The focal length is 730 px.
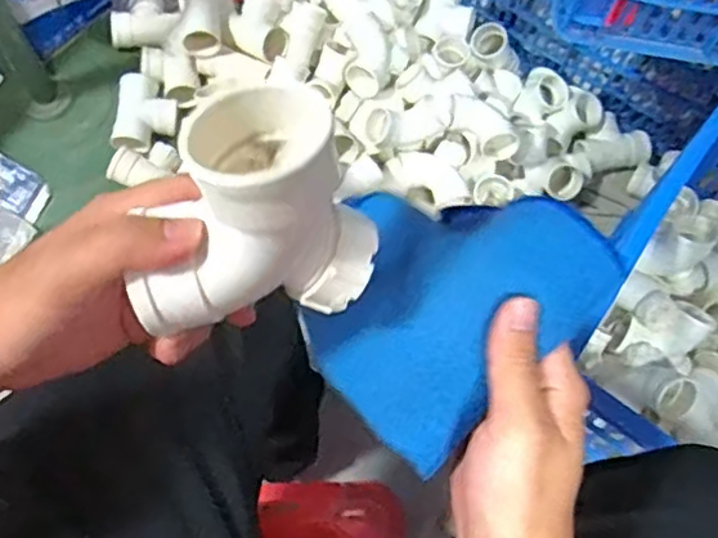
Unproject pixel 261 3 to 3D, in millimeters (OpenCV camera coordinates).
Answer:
(-143, -391, 1080)

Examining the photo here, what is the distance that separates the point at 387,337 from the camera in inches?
14.08

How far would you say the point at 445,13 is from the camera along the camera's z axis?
3.671 feet

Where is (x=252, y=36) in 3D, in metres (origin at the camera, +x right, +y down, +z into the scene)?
(-0.156, -0.341, 1.076)

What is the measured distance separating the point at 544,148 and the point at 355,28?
0.33 meters

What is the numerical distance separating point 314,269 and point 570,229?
4.80 inches

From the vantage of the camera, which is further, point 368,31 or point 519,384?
point 368,31

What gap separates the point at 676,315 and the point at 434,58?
0.52 metres

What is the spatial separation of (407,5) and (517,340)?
2.833ft

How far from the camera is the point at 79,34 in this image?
44.64 inches

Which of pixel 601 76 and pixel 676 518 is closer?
pixel 676 518

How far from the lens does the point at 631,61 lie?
3.402 feet

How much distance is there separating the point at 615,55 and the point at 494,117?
197 mm

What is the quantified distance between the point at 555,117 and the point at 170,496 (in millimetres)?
878

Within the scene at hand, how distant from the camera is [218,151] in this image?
0.29 m

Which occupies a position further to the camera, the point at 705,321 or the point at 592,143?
the point at 592,143

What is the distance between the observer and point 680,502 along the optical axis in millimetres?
375

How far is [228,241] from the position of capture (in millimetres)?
283

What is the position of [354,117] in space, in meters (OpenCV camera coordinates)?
(-0.007, -0.219, 1.062)

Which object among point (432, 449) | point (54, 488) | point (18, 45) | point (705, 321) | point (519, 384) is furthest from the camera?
point (18, 45)

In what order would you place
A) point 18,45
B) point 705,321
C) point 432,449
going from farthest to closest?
point 18,45
point 705,321
point 432,449

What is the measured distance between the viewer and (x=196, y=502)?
1.363ft

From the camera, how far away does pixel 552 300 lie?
32.7cm
